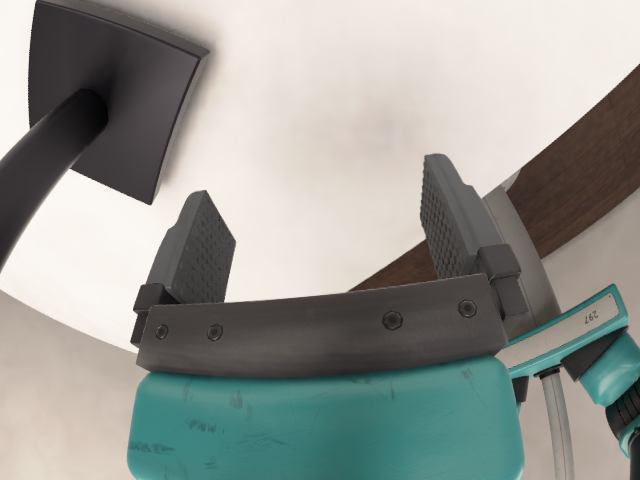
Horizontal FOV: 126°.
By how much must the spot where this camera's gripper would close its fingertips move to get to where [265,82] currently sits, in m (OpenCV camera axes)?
(-0.032, -0.079, 0.028)

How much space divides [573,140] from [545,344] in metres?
1.02

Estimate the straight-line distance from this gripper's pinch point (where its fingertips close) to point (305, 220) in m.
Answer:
0.12

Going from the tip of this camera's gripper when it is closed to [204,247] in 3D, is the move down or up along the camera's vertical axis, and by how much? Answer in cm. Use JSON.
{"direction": "down", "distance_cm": 2.0}

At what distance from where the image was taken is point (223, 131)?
18.4 centimetres

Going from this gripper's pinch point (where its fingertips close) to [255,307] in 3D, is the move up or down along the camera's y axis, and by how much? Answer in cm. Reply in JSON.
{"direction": "down", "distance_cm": 3.4}

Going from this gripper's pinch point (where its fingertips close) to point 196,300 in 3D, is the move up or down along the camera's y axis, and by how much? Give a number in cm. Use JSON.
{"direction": "down", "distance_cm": 4.0}

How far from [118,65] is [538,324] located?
80.7 centimetres

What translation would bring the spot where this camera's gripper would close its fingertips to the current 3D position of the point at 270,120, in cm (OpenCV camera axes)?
(-3.2, -6.2, 4.9)

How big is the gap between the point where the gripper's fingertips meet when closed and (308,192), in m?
0.10

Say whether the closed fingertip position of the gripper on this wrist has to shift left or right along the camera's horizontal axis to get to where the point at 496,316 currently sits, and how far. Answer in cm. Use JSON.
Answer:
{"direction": "right", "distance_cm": 4.1}

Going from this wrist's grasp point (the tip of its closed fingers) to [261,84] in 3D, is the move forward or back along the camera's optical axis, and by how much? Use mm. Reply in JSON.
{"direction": "forward", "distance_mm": 28}

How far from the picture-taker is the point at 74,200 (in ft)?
0.75

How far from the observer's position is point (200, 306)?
7.3 centimetres

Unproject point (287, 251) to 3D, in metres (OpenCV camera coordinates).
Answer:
(-0.032, 0.012, 0.289)

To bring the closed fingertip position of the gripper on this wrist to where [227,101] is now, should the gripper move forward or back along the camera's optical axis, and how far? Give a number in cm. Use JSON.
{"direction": "forward", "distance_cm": 3.6}

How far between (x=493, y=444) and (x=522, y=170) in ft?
4.49

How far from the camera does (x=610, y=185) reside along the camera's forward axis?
1025mm

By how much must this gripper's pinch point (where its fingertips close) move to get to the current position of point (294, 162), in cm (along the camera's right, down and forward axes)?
(-1.8, -3.9, 7.6)

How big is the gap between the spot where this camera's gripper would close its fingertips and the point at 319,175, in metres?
0.09
